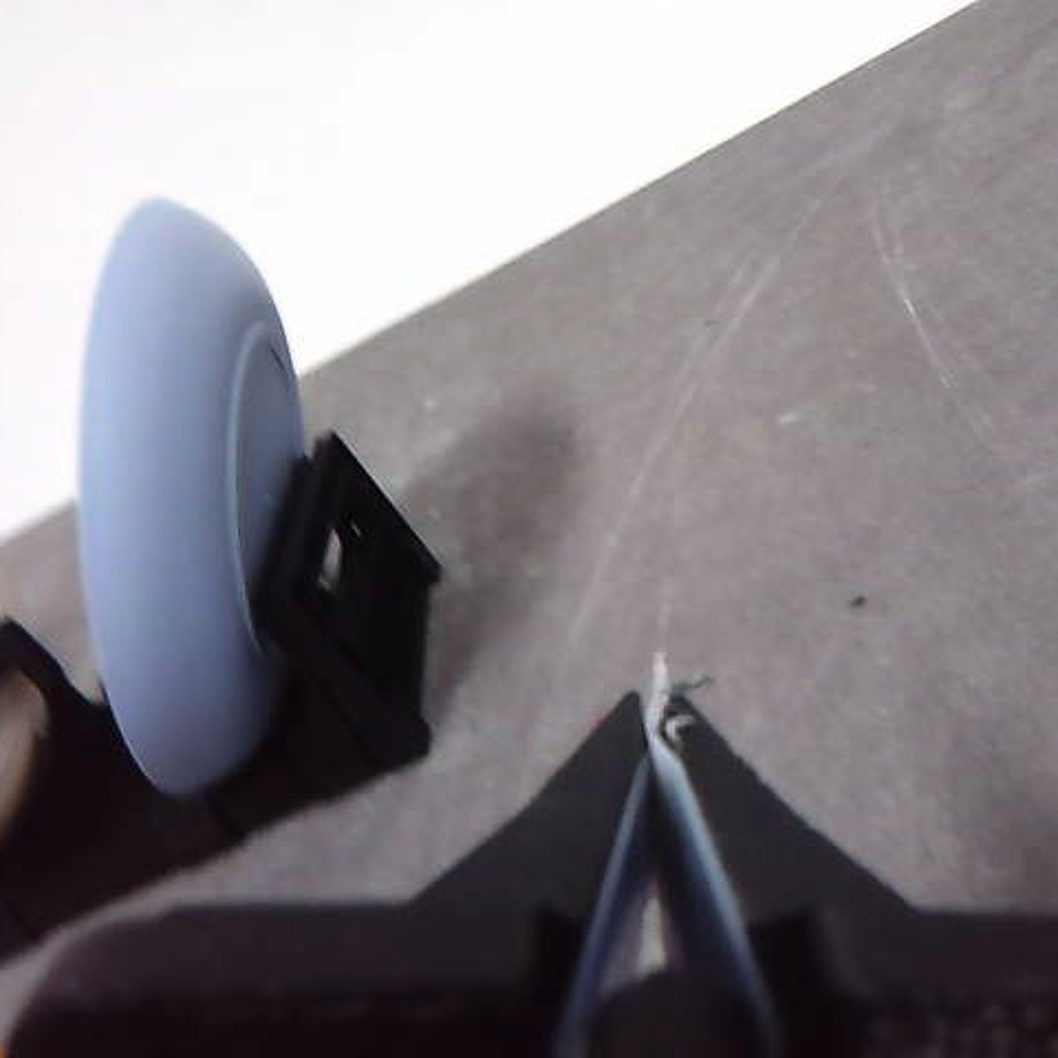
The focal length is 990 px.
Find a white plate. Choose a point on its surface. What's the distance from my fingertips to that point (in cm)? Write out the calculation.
Where the fingertips would meet: at (655, 717), depth ≈ 13.4 cm
White plate: at (190, 408), depth ≈ 27.7 cm
Ahead = object depth - fingertip depth = 27.7 - 13.4 = 14.3 cm
Right of the fingertips ≈ -12.9 cm
Down from the fingertips ≈ -5.8 cm
Distance = sqrt(ahead^2 + right^2 + down^2) = sqrt(14.3^2 + (-12.9)^2 + (-5.8)^2) = 20.1 cm
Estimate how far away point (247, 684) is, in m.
0.310
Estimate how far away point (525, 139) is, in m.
0.722
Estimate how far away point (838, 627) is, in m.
0.304
